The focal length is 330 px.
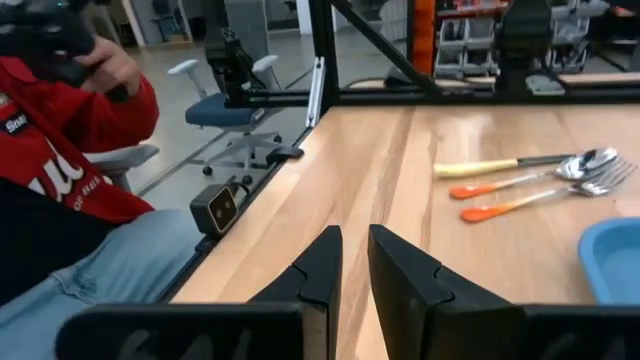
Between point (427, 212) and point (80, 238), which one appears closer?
point (427, 212)

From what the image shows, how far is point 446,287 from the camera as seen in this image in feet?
0.205

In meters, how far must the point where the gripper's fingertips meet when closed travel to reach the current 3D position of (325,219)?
0.277

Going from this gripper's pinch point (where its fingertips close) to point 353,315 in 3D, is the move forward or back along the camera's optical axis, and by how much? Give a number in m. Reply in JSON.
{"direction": "forward", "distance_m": 0.165}

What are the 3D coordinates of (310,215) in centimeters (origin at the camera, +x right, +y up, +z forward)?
(-1.3, -4.2, 39.6)

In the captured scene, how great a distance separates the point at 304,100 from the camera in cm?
70.8

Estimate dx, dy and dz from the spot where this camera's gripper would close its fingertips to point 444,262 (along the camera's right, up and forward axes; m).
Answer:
(0.107, -0.059, 0.200)

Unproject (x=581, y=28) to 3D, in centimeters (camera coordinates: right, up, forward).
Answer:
(131.4, 77.0, 162.1)

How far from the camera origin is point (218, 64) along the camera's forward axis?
0.722 m

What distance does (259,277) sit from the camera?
32.0cm

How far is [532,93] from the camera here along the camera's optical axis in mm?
579

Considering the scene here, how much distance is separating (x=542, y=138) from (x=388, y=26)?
6.820ft

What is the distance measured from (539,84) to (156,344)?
72.5cm

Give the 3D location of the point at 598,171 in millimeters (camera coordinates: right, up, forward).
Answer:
(324, 11, 375)

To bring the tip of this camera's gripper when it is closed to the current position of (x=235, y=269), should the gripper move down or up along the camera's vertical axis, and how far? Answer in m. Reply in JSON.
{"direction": "down", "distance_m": 0.072}

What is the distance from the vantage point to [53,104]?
1.898 ft

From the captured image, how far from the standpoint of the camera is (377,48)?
2.036 ft

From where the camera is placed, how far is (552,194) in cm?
36.8

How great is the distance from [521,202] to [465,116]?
0.853ft

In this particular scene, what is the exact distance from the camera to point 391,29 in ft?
7.458

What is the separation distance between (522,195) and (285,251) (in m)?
0.280

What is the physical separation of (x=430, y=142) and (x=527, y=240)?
232mm

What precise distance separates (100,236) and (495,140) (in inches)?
28.95

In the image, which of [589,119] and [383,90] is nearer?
[589,119]

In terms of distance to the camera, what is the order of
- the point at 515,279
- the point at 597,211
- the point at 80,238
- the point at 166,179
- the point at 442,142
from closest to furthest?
the point at 515,279
the point at 597,211
the point at 442,142
the point at 80,238
the point at 166,179

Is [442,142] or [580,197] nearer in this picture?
[580,197]

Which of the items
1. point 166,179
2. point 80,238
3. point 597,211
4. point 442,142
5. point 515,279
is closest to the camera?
point 515,279
